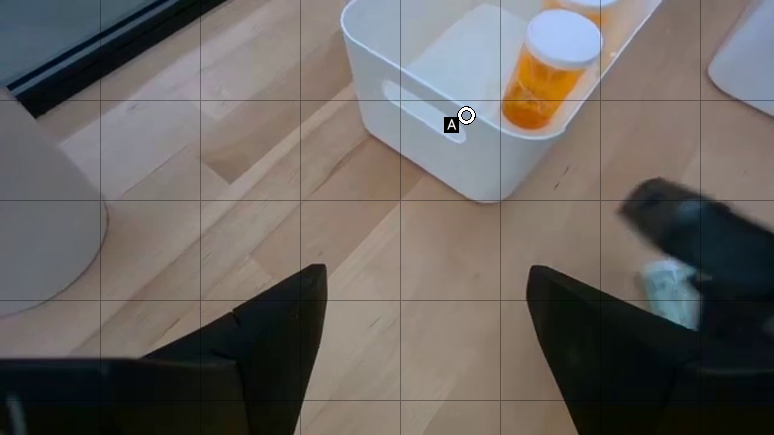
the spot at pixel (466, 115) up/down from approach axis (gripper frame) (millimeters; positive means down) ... -39
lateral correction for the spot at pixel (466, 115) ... right
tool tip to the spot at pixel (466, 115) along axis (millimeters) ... 103
